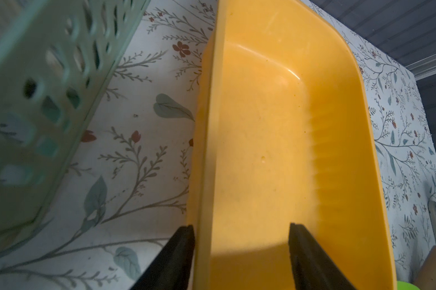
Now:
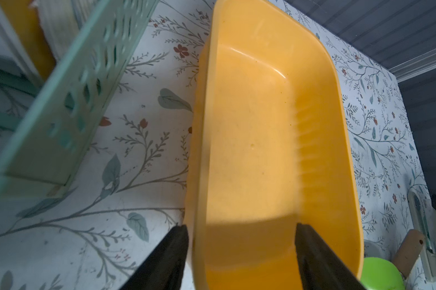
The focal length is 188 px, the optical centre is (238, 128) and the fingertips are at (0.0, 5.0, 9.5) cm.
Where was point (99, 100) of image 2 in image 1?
[77, 112]
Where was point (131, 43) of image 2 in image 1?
[120, 40]
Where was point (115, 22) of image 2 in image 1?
[90, 13]
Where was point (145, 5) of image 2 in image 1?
out of view
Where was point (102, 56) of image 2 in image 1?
[73, 58]
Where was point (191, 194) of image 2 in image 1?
[192, 217]
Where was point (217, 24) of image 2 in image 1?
[224, 17]
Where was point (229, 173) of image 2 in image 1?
[236, 192]
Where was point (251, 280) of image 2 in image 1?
out of view
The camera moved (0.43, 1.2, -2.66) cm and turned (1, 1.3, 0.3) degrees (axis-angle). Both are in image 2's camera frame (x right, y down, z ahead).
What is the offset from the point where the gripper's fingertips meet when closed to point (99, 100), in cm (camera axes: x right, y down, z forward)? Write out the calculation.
Match in image 1: (77, 112)
Lens distortion: small
Without the rotation = (77, 112) rotated by (-1, -1.3, -0.3) degrees = (70, 116)
Disparity in x = 70 - 99 = -29 px
Pixels from centre = 70 - 238 = -168 px
Depth = (focal length * move right - pixels from centre * move ahead) / disparity = (188 * 0.43 - (-168) * (-2.66)) / (-29) = (80.84 - 446.88) / (-29) = -366.04 / (-29) = 12.6 cm
Right of the camera: about -9.3 cm
Down from the camera: about -1.7 cm
From the fingertips = (right, down, depth) - fingertips = (-9.3, -1.7, 12.6) - (0.0, 5.0, 9.5) = (-9.3, -6.7, 3.1) cm
Is that point where the fingertips would close? no
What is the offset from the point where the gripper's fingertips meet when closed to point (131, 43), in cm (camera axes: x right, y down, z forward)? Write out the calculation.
Match in image 1: (120, 40)
Lens distortion: small
Without the rotation = (120, 40) rotated by (-1, -1.3, -0.3) degrees = (114, 43)
Disparity in x = 114 - 131 = -17 px
Pixels from centre = 114 - 238 = -124 px
Depth = (focal length * move right - pixels from centre * move ahead) / disparity = (188 * 0.43 - (-124) * (-2.66)) / (-17) = (80.84 - 329.84) / (-17) = -249 / (-17) = 14.6 cm
Right of the camera: about -8.3 cm
Down from the camera: about -6.2 cm
From the fingertips = (right, down, depth) - fingertips = (-8.3, -6.2, 14.6) - (0.0, 5.0, 9.5) = (-8.3, -11.2, 5.1) cm
Is that point where the fingertips would close? no
